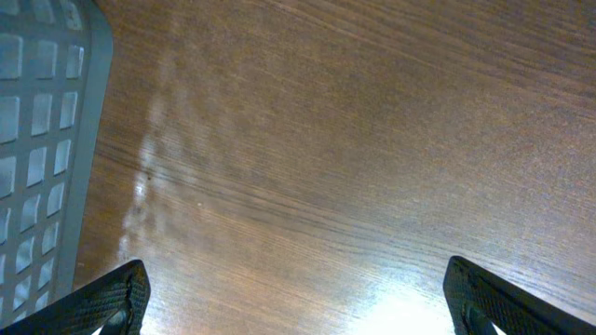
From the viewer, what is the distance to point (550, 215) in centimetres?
24.2

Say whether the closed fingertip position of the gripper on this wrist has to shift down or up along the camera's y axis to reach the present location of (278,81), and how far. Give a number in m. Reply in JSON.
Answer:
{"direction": "up", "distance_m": 0.103}

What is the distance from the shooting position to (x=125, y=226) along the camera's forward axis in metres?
0.293

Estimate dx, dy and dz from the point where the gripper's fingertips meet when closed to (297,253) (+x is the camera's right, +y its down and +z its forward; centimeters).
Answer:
(-0.1, 4.4, 18.3)

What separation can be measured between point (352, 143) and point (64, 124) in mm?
211

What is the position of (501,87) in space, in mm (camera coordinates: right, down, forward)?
(150, -61, 222)

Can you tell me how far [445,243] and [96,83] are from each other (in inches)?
12.48

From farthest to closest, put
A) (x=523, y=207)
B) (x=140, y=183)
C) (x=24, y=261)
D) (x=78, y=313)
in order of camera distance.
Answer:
(x=140, y=183)
(x=523, y=207)
(x=24, y=261)
(x=78, y=313)

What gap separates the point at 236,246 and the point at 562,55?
29.8 cm

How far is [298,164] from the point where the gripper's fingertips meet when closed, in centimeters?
16.5

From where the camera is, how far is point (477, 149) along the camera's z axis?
0.236 metres

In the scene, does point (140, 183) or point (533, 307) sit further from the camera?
point (140, 183)

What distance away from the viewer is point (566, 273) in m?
0.253

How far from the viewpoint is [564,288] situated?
256mm

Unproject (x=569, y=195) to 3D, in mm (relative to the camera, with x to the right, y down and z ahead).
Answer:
(214, 22, 237)

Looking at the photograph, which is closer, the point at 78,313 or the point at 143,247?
the point at 78,313

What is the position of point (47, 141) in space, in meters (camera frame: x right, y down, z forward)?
(-0.168, -0.018, 0.199)

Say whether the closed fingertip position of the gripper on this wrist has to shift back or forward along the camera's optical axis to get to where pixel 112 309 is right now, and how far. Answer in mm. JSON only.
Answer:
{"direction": "back", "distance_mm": 18}

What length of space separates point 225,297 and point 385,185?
19.0 centimetres

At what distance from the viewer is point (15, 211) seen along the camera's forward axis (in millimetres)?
193

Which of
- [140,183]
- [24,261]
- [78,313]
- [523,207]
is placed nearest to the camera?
[78,313]

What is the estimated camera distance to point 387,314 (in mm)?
283

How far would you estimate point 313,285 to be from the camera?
0.285 m

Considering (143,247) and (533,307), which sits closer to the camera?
(533,307)

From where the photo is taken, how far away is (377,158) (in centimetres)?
24.7

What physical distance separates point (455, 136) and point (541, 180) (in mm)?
77

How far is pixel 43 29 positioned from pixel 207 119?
0.115 metres
